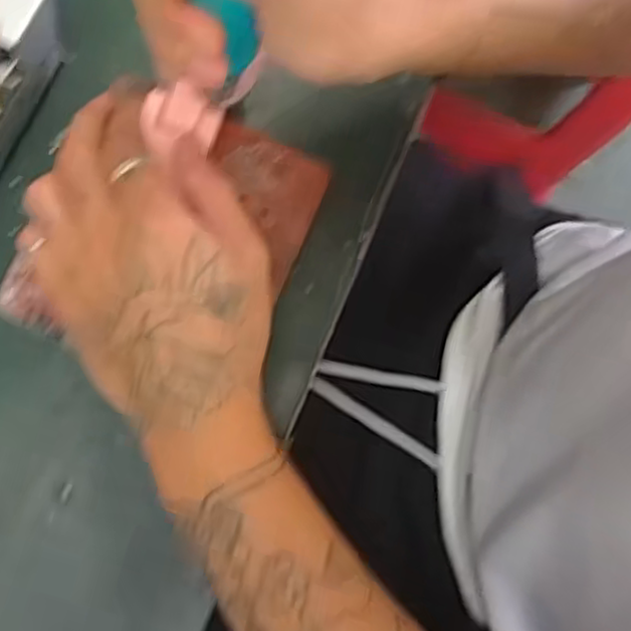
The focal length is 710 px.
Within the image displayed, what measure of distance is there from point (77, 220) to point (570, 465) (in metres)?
0.265

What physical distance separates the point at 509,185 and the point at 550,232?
0.230ft

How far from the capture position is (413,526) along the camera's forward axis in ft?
1.763

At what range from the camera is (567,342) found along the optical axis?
417mm

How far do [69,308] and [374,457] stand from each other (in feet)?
0.984

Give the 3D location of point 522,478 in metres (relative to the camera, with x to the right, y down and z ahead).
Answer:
(0.101, 0.080, 0.425)

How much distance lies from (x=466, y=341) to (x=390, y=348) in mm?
164

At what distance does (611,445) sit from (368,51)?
21.2 cm

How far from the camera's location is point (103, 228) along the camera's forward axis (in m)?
0.293

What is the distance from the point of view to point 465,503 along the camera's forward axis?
0.501m

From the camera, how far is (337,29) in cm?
26.0

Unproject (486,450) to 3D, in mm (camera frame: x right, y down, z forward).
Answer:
(92, 74, 468)

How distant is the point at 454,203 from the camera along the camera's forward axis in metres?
0.625

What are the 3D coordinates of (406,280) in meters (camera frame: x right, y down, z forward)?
(0.072, -0.037, 0.666)

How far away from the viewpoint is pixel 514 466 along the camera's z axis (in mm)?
433

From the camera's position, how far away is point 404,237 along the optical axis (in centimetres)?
64.8

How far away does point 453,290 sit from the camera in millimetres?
669
